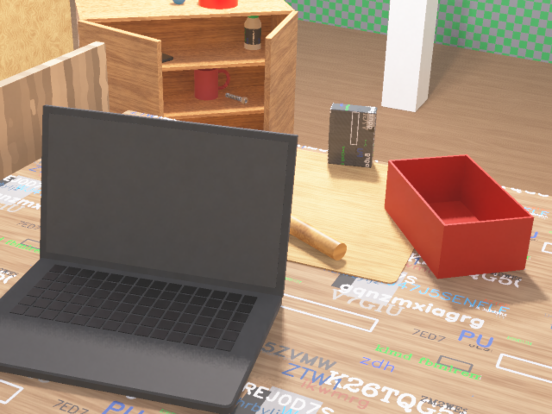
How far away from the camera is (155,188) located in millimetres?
1042

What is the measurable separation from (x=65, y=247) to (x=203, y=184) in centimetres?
20.4

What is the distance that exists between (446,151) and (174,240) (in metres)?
2.29

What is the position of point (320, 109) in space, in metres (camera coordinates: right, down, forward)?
(0.183, -0.402, 3.557)

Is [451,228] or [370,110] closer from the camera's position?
[451,228]

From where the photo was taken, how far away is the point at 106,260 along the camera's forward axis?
1.08m

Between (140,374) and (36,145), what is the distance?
0.69m

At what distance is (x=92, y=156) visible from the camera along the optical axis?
1.05m

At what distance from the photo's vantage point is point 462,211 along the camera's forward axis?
1259mm

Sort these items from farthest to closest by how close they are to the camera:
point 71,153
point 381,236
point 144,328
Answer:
point 381,236
point 71,153
point 144,328

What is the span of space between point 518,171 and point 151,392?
7.911ft

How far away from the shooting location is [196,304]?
101.2cm

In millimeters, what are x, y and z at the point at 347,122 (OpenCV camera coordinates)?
(113, -133, 1370)

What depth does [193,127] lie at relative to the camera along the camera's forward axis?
1015 mm

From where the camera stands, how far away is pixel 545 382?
0.92m

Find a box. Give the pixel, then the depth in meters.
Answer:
[351, 134], 1.377 meters

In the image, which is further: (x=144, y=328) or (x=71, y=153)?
(x=71, y=153)

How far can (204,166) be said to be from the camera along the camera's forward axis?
3.351 ft
